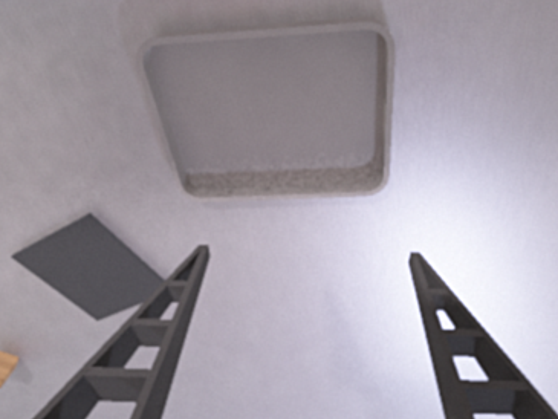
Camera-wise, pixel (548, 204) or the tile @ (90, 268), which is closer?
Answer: Pixel (548, 204)
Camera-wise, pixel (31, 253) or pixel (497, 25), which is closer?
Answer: Pixel (497, 25)
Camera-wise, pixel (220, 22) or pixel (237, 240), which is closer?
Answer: Pixel (220, 22)
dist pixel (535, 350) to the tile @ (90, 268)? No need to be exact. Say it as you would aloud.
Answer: Forty-three centimetres
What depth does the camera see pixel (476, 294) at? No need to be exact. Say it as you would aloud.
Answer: Thirty-two centimetres
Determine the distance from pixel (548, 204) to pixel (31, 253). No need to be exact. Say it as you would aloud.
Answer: Forty-two centimetres
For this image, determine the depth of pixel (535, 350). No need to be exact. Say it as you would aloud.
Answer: Thirty-six centimetres
